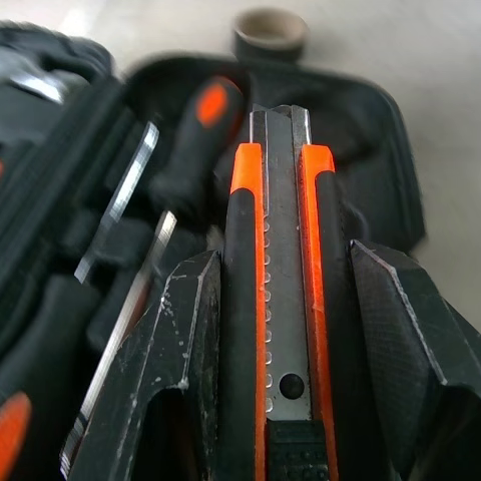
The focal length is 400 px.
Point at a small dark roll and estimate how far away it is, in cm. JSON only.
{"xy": [272, 30], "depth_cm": 26.6}
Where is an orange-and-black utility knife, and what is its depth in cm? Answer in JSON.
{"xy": [276, 291], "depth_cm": 8.8}
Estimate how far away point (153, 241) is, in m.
0.140
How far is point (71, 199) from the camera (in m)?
0.144
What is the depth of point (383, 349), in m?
0.071
